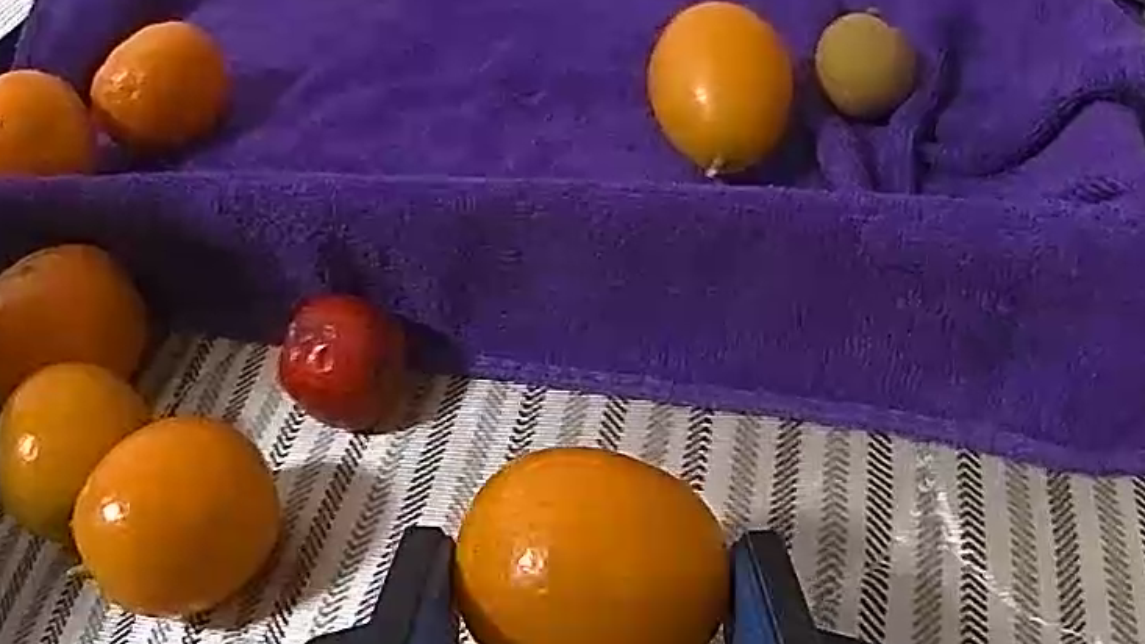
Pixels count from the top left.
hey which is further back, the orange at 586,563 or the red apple The red apple.
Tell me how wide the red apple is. Approx. 0.023 metres.
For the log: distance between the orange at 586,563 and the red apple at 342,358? Approx. 0.077 metres.
